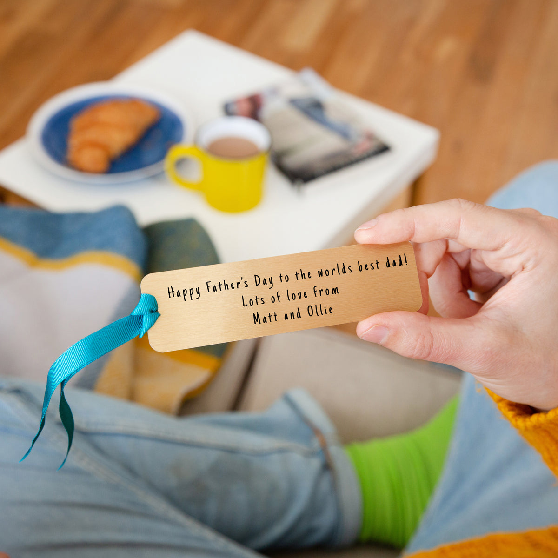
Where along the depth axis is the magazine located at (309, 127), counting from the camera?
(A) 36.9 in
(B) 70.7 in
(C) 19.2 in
(A) 36.9 in
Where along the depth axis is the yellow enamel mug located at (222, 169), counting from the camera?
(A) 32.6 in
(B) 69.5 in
(A) 32.6 in
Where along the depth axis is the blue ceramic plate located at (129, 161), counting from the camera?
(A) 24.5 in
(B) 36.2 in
(B) 36.2 in
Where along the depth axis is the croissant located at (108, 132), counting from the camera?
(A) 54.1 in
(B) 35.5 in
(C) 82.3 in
(B) 35.5 in
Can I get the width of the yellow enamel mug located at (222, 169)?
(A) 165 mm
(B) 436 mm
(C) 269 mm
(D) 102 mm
(D) 102 mm
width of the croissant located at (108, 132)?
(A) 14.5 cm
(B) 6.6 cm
(B) 6.6 cm
